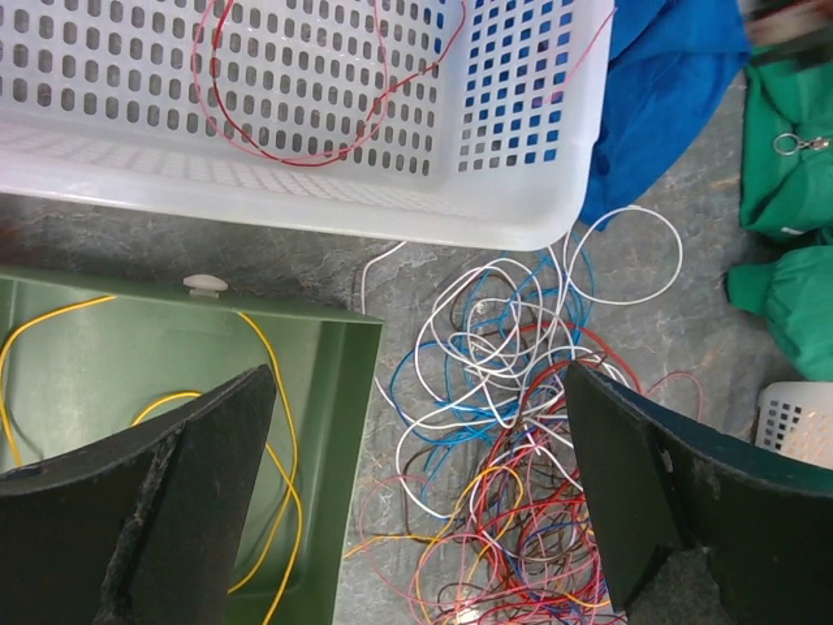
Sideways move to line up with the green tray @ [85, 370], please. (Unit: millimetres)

Roughly 181 millimetres to the left.

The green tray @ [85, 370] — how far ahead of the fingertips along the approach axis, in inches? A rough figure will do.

Around 3 inches forward.

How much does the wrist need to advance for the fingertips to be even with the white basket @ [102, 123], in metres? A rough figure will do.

Looks like 0.16 metres.

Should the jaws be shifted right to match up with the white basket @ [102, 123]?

No

